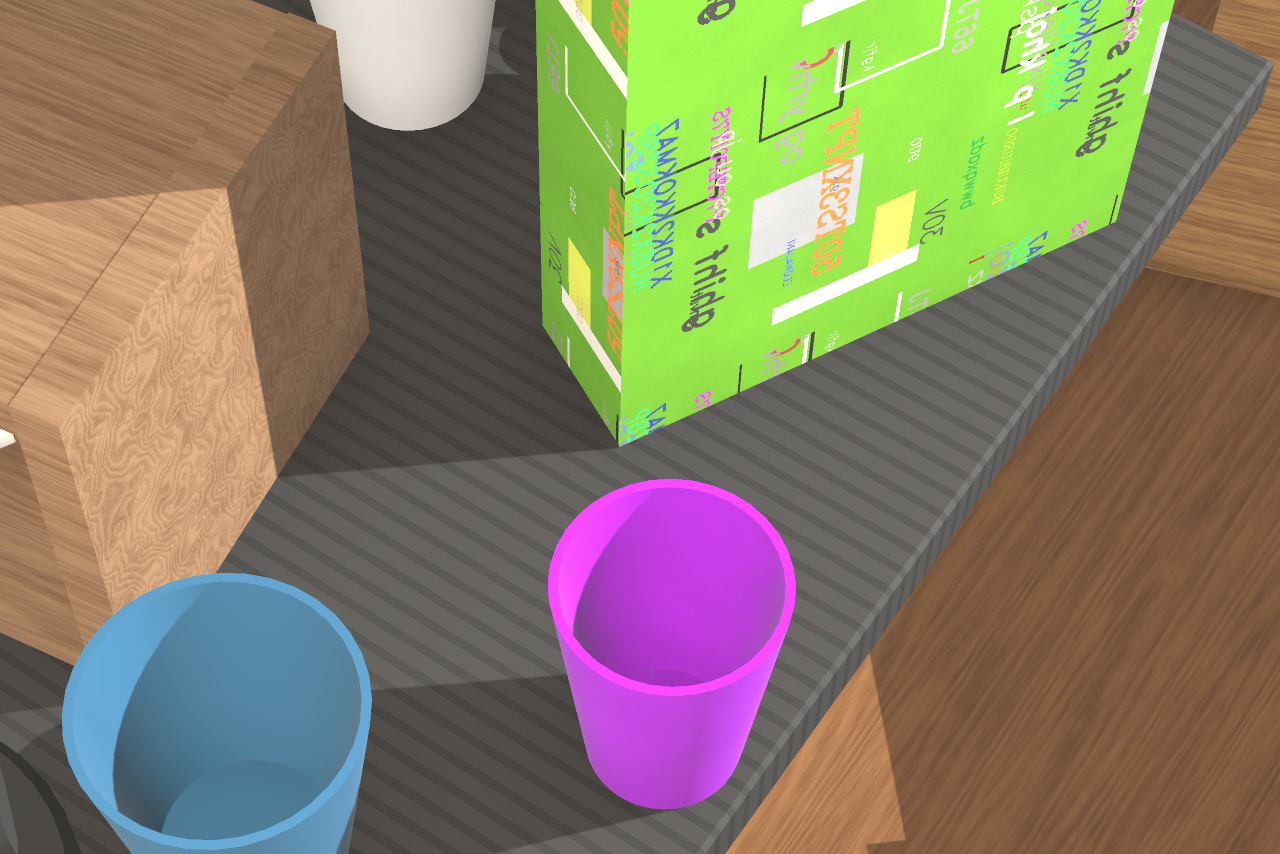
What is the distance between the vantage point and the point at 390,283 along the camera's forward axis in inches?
40.45

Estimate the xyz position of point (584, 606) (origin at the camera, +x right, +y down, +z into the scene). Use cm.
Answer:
(-1.7, 5.6, 88.5)

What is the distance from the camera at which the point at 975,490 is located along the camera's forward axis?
1001mm

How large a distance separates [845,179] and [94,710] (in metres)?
0.29

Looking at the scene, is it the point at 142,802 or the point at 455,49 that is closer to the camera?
the point at 142,802

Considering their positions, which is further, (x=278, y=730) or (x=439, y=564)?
(x=439, y=564)

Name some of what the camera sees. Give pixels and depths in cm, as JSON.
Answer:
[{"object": "cup", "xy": [670, 624], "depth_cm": 92.0}]

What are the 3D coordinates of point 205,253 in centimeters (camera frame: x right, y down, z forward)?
(-12.9, -5.2, 84.8)

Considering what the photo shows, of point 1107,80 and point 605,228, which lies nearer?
point 605,228

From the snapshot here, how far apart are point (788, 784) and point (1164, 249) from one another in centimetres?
49.5

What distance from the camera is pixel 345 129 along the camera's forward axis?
0.92 metres

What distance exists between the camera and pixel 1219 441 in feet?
6.50

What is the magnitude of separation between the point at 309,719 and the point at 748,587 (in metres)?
0.14

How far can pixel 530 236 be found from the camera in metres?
1.04

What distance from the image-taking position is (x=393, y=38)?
1.01 metres

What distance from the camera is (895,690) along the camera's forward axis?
6.146 ft

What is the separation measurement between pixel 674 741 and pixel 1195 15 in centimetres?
145.1

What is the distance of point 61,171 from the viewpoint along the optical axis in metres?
0.85
